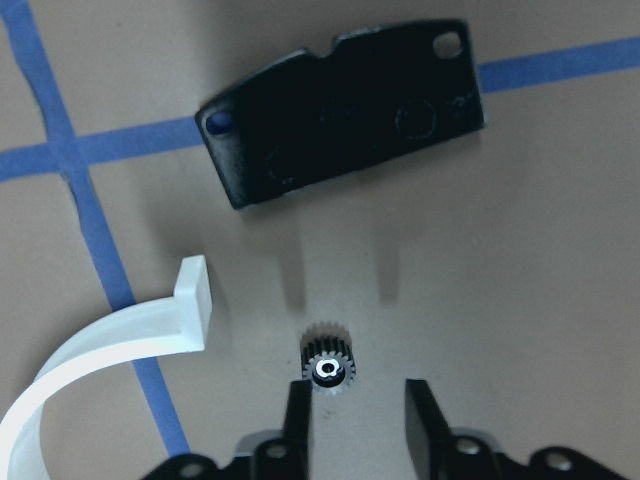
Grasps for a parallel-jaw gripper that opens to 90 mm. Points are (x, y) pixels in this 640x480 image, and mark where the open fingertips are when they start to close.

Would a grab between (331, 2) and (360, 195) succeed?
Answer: Yes

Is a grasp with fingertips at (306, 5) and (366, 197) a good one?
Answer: Yes

